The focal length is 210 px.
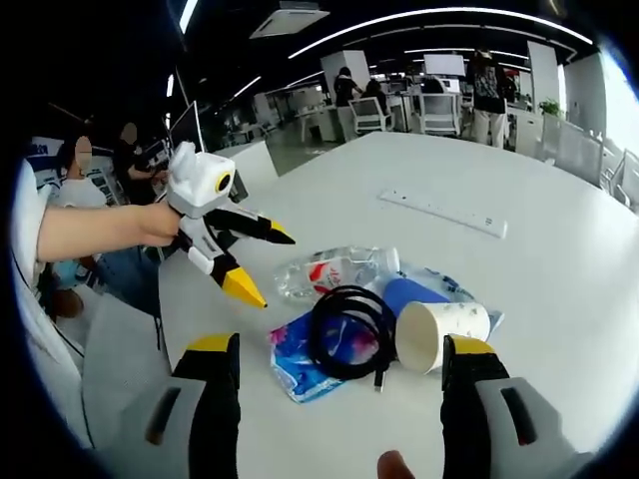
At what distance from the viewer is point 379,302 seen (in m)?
0.233

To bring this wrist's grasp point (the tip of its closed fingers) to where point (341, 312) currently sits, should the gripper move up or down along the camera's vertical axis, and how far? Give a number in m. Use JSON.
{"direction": "down", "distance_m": 0.021}

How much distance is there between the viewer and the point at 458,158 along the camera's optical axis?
1.885 ft

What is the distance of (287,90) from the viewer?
4.108m

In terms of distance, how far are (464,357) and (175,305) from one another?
1.688 feet

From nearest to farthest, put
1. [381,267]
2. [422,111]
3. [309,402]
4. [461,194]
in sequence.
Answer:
1. [309,402]
2. [381,267]
3. [461,194]
4. [422,111]

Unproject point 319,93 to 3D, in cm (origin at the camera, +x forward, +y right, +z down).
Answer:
(426.9, -43.6, -379.2)

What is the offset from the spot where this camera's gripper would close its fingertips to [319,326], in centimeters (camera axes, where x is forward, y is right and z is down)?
(11.0, -3.2, 4.3)

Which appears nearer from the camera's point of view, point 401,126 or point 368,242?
point 368,242

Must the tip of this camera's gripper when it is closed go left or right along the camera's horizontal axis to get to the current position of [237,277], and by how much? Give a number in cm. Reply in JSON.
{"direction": "left", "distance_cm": 10.8}

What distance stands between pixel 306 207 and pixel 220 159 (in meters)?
0.325

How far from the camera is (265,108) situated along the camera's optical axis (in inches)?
166.34

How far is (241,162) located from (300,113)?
3671mm

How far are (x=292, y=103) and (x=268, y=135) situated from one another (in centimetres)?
102.6

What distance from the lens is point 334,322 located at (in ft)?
0.775

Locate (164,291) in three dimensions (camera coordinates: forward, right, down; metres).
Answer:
(0.404, -0.451, 0.124)

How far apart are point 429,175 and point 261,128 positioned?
17.135 feet

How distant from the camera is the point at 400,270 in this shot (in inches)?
11.47

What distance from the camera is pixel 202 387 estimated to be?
0.053 m

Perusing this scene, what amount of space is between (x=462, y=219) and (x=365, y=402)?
0.353 metres

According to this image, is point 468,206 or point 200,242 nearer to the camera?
point 200,242

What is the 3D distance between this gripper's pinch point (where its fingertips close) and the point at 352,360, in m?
0.116

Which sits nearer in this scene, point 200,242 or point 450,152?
point 200,242

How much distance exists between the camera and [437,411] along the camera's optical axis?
0.485 ft

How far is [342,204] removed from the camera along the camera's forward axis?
489 millimetres

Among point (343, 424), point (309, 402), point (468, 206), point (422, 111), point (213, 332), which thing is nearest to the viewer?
point (343, 424)

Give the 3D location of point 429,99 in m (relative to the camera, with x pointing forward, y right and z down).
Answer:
(1.851, 1.091, -1.702)
